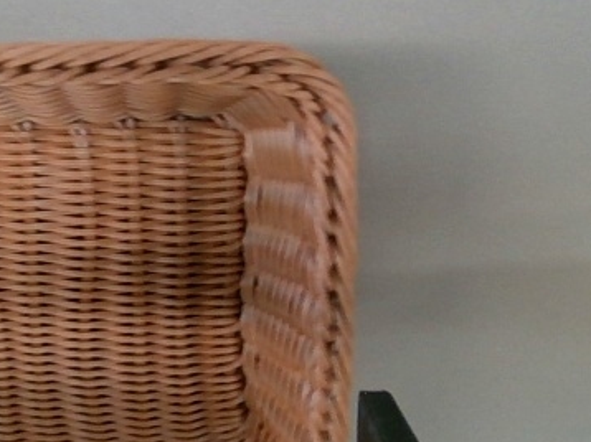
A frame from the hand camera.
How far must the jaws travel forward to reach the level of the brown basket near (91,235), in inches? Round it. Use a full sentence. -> Moving straight along its axis, the tool tip reaches the level of the brown basket near (91,235) after 5 in.
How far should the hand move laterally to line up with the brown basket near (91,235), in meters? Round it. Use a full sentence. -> Laterally, the brown basket near (91,235) lies away from the gripper tips by 0.04 m left.
